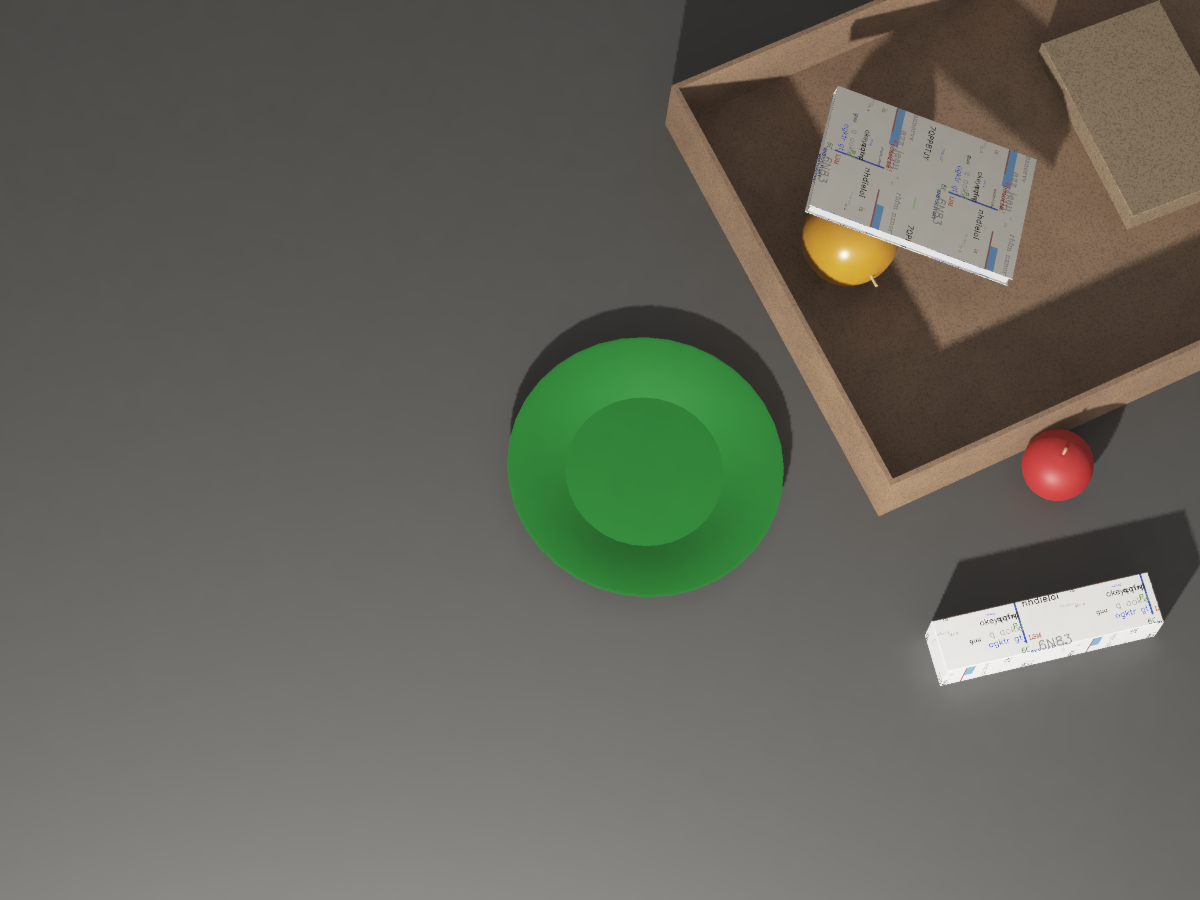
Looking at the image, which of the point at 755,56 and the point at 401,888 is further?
the point at 755,56

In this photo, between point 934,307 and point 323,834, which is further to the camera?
point 934,307

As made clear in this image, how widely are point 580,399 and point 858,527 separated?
0.257 meters

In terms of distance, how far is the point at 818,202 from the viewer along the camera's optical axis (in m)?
2.976

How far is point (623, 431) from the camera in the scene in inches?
118.27

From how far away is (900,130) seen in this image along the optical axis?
9.949ft

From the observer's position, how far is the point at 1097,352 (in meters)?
3.056

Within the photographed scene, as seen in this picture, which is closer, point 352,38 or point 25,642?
point 25,642

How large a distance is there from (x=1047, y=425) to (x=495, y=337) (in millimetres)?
470

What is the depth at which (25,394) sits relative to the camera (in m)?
2.989

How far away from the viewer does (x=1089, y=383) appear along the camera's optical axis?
3045mm

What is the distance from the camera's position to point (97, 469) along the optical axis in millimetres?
2970

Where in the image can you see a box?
[1043, 628]

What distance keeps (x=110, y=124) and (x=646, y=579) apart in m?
0.616

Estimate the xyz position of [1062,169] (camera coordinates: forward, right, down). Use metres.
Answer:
(3.115, 0.403, -0.244)

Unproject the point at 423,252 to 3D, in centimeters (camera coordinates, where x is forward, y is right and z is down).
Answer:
(305.6, -15.1, -16.9)

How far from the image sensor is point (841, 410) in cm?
296.8

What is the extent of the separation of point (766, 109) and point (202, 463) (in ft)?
1.919
